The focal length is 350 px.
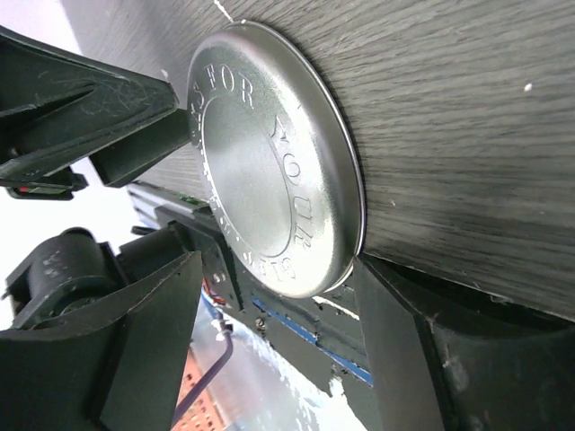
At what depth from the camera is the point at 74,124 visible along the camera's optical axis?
0.158m

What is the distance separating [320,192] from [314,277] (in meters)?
0.044

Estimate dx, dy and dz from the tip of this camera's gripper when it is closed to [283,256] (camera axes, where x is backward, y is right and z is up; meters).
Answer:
(-0.020, 0.003, 0.000)

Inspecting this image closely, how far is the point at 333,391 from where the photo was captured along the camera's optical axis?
21.2cm

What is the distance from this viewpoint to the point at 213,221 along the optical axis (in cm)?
29.3

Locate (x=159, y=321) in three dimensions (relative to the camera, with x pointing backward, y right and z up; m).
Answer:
(-0.101, -0.035, -0.029)

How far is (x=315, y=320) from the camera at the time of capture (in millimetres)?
203

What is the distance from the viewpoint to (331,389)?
0.698 ft

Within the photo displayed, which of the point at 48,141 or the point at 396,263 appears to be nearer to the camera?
the point at 396,263

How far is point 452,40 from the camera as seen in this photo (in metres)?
0.085

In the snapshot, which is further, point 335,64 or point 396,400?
point 335,64

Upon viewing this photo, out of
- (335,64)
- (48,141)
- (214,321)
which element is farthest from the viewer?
(214,321)

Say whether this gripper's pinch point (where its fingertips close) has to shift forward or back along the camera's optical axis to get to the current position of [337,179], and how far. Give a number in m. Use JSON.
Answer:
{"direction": "back", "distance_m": 0.025}

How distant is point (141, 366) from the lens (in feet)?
0.292

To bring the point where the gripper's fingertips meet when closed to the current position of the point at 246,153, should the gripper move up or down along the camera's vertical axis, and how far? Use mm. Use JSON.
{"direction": "up", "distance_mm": 48}

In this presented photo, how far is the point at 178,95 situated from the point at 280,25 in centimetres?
13.8

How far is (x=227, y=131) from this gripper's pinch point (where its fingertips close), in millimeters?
68

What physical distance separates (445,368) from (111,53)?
402 millimetres

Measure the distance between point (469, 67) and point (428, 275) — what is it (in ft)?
0.219

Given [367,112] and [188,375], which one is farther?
[188,375]

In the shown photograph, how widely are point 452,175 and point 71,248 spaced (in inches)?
11.78

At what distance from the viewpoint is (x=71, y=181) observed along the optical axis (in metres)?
0.198

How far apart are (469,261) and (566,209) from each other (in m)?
0.031

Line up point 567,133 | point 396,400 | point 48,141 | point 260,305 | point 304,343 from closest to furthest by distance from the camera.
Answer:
1. point 567,133
2. point 396,400
3. point 48,141
4. point 304,343
5. point 260,305

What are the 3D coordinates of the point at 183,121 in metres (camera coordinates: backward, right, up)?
(-0.223, -0.063, 0.062)

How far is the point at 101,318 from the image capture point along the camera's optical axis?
3.11 inches

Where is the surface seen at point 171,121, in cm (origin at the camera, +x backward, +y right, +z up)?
(-22.2, -7.0, 6.2)
